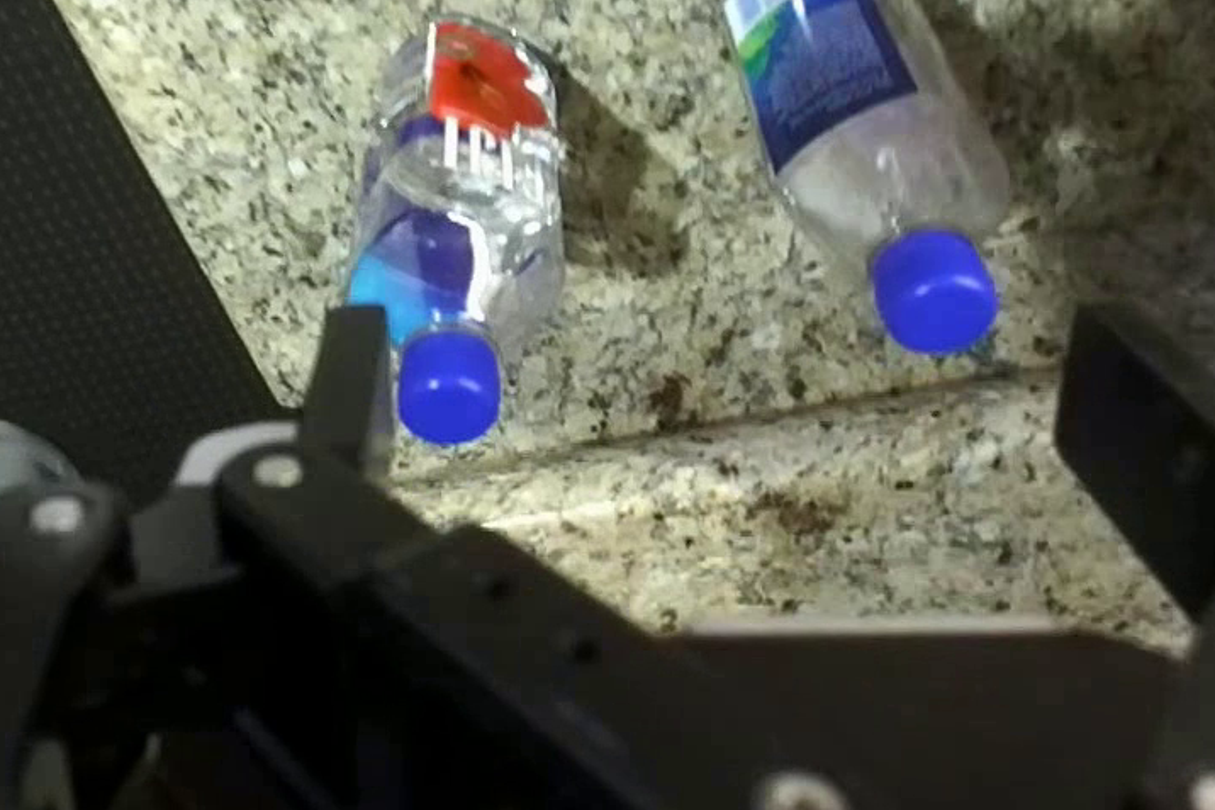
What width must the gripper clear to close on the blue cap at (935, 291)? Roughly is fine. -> 3 centimeters.
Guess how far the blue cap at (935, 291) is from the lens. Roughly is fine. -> 33 centimeters.
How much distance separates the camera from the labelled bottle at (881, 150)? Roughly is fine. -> 35 centimeters.
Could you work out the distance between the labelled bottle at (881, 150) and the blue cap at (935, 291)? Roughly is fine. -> 5 centimeters.
